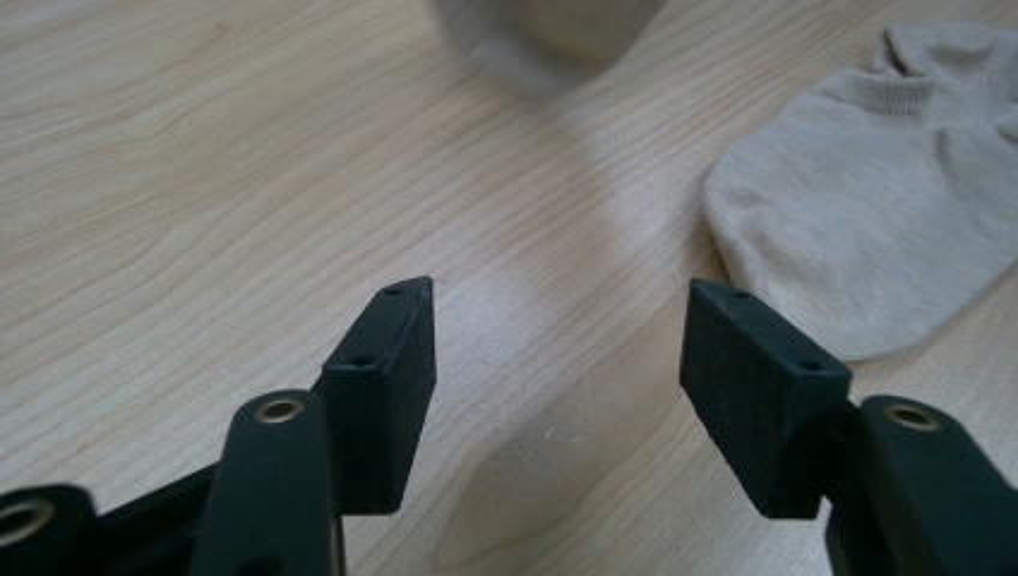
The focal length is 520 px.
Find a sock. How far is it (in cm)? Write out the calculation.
Position in the image: (860, 198)
Edge pixels: (818, 86), (981, 291)
Span in the image = sqrt((981 - 818)^2 + (291 - 86)^2) = 262 px
Actual span ≈ 9.0 cm
Depth = focal length * actual span / span in the image = 520 * 9.0 / 262 = 17.9 cm
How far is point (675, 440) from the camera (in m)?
0.134
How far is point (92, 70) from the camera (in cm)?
20.8
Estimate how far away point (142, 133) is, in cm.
19.0
